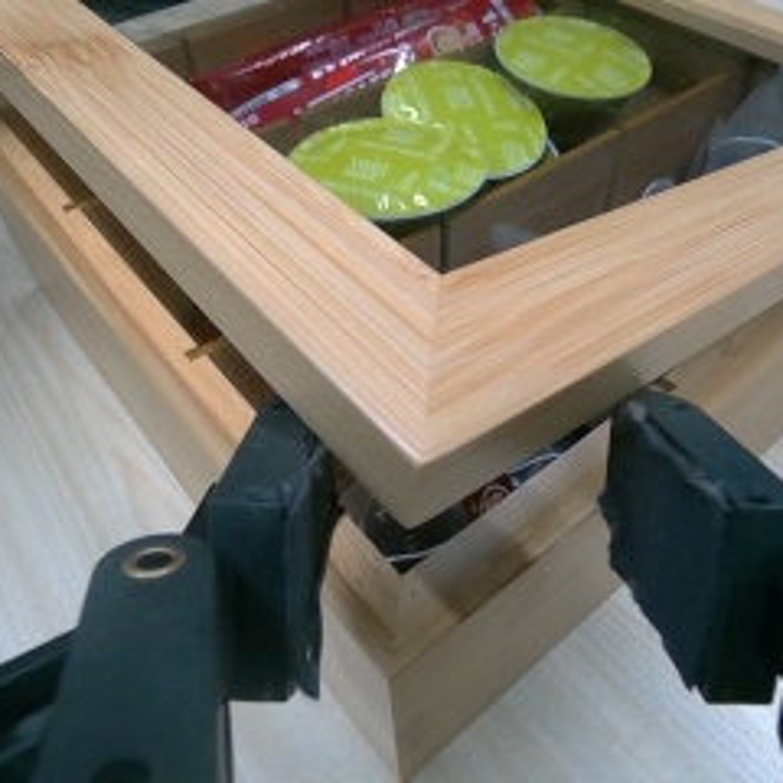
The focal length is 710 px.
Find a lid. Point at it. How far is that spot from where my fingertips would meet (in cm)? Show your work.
Where the fingertips would meet: pixel (466, 432), depth ≈ 11.2 cm
Lid: pixel (572, 57), depth ≈ 23.6 cm
Forward = object depth − fingertip depth = 23.6 − 11.2 = 12.4 cm
Right of the fingertips ≈ 4.5 cm
Down from the fingertips ≈ -11.8 cm
Straight-line distance = √(forward² + right² + down²) = √(12.4² + 4.5² + (-11.8)²) = 17.7 cm
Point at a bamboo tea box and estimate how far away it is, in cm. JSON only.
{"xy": [451, 334], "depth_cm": 8.1}
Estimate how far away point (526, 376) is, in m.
0.08
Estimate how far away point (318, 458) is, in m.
0.08
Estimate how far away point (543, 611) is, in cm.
14.4
